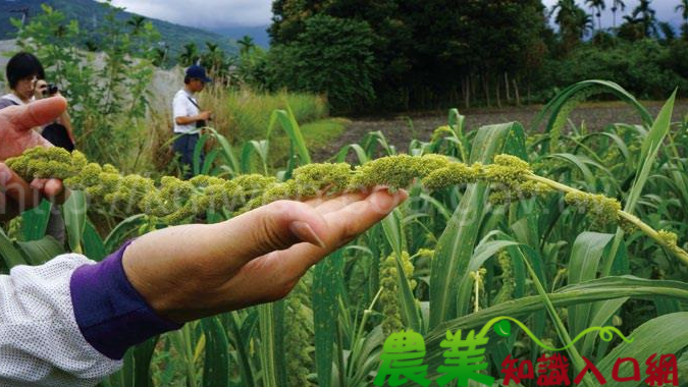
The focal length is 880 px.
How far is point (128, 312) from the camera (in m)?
0.62
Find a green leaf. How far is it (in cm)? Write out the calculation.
Position in the image: (464, 227)
Edge pixels: (429, 327), (498, 125)
Apparent span = √((498 − 429)² + (327 − 125)²) = 213 px
Actual span ≈ 19.1 cm
Depth = focal length × actual span ÷ apparent span = 880 × 19.1 ÷ 213 = 78.9 cm
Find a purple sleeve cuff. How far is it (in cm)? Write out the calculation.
Position in the image: (112, 308)
Edge pixels: (83, 266), (138, 343)
Apparent span = √((138 − 83)² + (343 − 266)²) = 95 px
Actual span ≈ 6.7 cm
Depth = focal length × actual span ÷ apparent span = 880 × 6.7 ÷ 95 = 62.1 cm
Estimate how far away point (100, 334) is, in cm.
61.6
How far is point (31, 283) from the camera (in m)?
0.63
